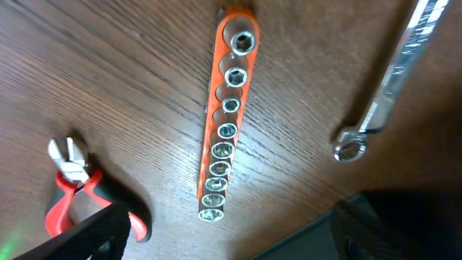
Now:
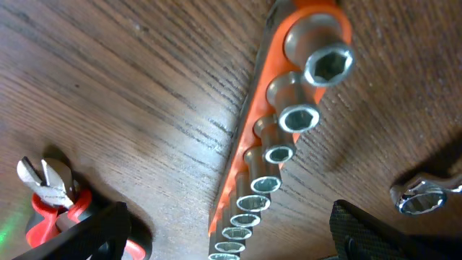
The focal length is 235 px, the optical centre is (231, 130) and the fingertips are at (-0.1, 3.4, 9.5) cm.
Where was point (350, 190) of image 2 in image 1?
[301, 149]
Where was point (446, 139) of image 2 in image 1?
[351, 99]
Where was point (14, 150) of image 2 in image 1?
[43, 136]
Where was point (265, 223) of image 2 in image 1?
[243, 191]
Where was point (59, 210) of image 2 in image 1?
[76, 187]
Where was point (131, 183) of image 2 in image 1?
[133, 160]
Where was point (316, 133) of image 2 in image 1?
[263, 101]
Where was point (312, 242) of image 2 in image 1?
[286, 208]
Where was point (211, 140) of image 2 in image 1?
[191, 114]
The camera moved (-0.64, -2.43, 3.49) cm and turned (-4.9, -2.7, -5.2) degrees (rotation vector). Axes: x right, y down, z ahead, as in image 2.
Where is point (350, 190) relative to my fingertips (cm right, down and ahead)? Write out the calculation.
Match in image 1: (301, 149)
Lens distortion: small
Without the rotation = (301, 149) rotated by (4.9, 2.7, 5.2) degrees = (312, 136)
Shift in y = 136 − 190 = -54 px
Pixels from centre = 136 − 130 = 6 px
Depth = (focal length × move down − pixels from centre × move ahead) ÷ shift = (235 × (-2.43) − 6 × 3.49) ÷ (-54) = (-571.05 − 20.94) ÷ (-54) = -591.99 ÷ (-54) = 11.0 cm
Right of the camera = (x − centre x) × depth ÷ focal length = (350 − 231) × 11.0 ÷ 235 = 5.6 cm
Down from the camera = (y − centre y) × depth ÷ focal length = (190 − 130) × 11.0 ÷ 235 = 2.8 cm
From the fingertips = (right, down, depth) − fingertips = (5.6, 2.8, 11.0) − (-0.1, 3.4, 9.5) = (5.7, -0.6, 1.5) cm
Between the fingers? no
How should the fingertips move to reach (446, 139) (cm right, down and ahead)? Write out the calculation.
Match in image 1: (351, 99)
Lens distortion: small
Without the rotation = (351, 99) rotated by (4.9, 2.7, 5.2) degrees = (370, 89)
Shift in x = 370 − 446 = -76 px
Pixels from centre = 370 − 231 = 139 px
Depth = (focal length × move right − pixels from centre × move ahead) ÷ shift = (235 × (-0.64) − 139 × 3.49) ÷ (-76) = (-150.4 − 485.11) ÷ (-76) = -635.51 ÷ (-76) = 8.4 cm
Right of the camera = (x − centre x) × depth ÷ focal length = (446 − 231) × 8.4 ÷ 235 = 7.7 cm
Down from the camera = (y − centre y) × depth ÷ focal length = (139 − 130) × 8.4 ÷ 235 = 0.3 cm
From the fingertips = (right, down, depth) − fingertips = (7.7, 0.3, 8.4) − (-0.1, 3.4, 9.5) = (7.8, -3.1, -1.1) cm
Between the fingers? no
